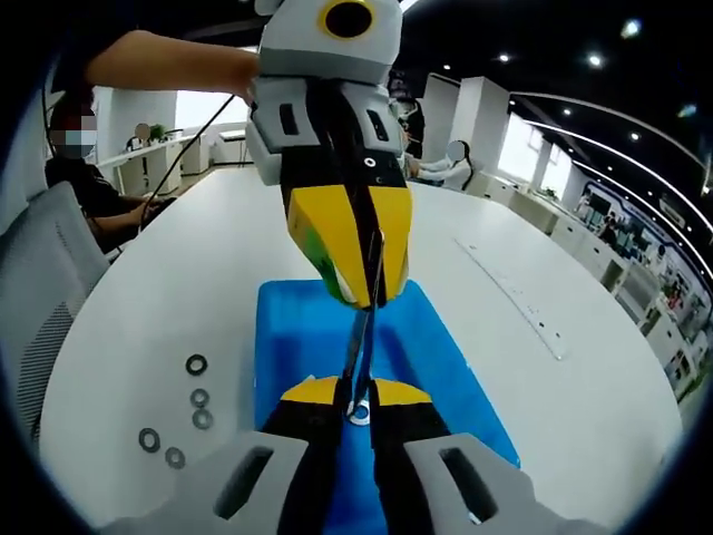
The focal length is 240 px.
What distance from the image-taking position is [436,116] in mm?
3639

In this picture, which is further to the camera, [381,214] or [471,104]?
[471,104]

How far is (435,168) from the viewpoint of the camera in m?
2.03

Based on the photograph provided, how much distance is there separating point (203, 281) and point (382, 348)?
196 mm

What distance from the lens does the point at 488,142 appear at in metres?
3.28

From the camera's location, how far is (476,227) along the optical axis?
51.3cm

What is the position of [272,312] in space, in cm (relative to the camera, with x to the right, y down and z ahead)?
(-6.1, 2.8, 15.7)

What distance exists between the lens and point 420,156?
239.4 cm

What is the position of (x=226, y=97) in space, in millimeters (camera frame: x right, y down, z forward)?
(-2381, -3177, 2877)

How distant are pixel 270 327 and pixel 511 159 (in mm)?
5315

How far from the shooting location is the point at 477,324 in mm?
234

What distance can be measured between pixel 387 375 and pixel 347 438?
6.0 centimetres

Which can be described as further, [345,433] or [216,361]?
[216,361]

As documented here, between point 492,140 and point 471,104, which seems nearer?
point 471,104

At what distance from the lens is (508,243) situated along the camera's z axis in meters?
0.48

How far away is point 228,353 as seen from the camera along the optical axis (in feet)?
0.52

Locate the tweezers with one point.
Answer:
(367,323)

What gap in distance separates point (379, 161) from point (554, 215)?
128.20 inches
